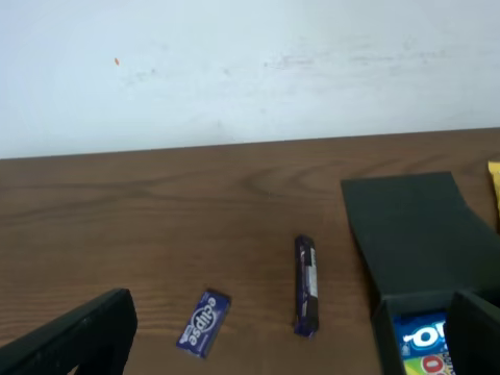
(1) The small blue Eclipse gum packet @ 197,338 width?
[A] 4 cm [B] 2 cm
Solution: A
